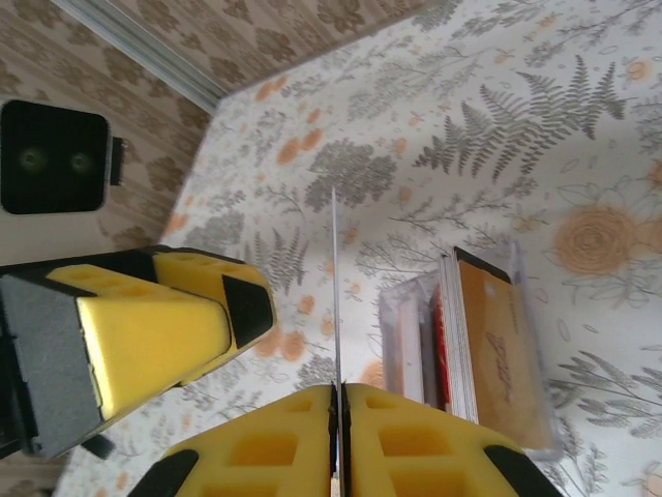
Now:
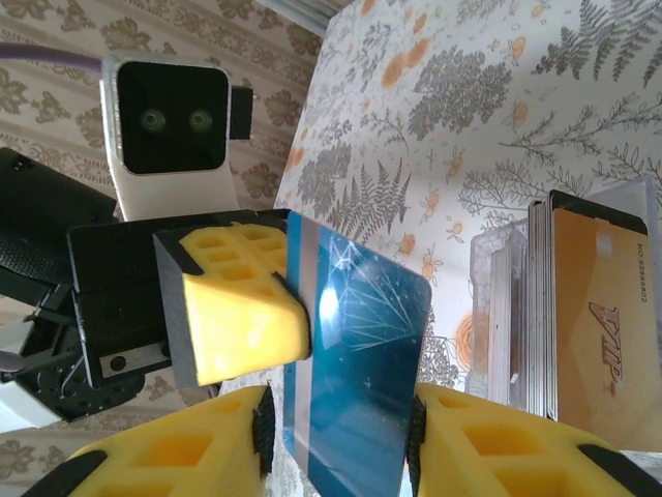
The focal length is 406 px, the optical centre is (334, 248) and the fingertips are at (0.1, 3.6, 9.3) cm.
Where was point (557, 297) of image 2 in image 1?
[467, 326]
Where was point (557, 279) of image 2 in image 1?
[465, 312]
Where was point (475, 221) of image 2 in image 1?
[371, 282]
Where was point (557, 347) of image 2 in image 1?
[471, 365]
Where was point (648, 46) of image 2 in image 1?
[492, 156]
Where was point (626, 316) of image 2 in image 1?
[508, 343]
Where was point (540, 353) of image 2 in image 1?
[458, 372]
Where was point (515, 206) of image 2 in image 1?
[406, 269]
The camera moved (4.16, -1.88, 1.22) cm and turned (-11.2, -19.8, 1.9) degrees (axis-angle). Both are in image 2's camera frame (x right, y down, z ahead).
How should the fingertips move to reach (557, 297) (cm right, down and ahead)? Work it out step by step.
Match in image 1: (467, 326)
Lens distortion: small
Corrected for the turn = (467, 326) rotated by (11.2, 19.8, -1.9) degrees = (648, 245)
Parallax in x = 648 - 557 = 91 px
Pixels from centre = 648 - 334 = 314 px
Depth = (focal length * move right - pixels from centre * move ahead) / parallax = (406 * 4.16 - 314 * 1.22) / 91 = (1688.96 - 383.08) / 91 = 1305.88 / 91 = 14.4 cm
Right of the camera = (x - centre x) * depth / focal length = (557 - 334) * 14.4 / 406 = 7.9 cm
Down from the camera = (y - centre y) * depth / focal length = (297 - 248) * 14.4 / 406 = 1.7 cm
From the fingertips = (right, down, depth) - fingertips = (7.9, 1.7, 14.4) - (0.1, 3.6, 9.3) = (7.8, -1.9, 5.1) cm
Would closing now pinch that exact spot? no
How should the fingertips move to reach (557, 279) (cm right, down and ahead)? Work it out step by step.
Match in image 1: (465, 312)
Lens distortion: small
Corrected for the turn = (465, 312) rotated by (11.2, 19.8, -1.9) degrees = (646, 228)
Parallax in x = 646 - 557 = 89 px
Pixels from centre = 646 - 334 = 312 px
Depth = (focal length * move right - pixels from centre * move ahead) / parallax = (406 * 4.16 - 312 * 1.22) / 89 = (1688.96 - 380.64) / 89 = 1308.32 / 89 = 14.7 cm
Right of the camera = (x - centre x) * depth / focal length = (557 - 334) * 14.7 / 406 = 8.1 cm
Down from the camera = (y - centre y) * depth / focal length = (279 - 248) * 14.7 / 406 = 1.1 cm
From the fingertips = (right, down, depth) - fingertips = (8.1, 1.1, 14.7) - (0.1, 3.6, 9.3) = (8.0, -2.5, 5.4) cm
Would closing now pinch that exact spot? no
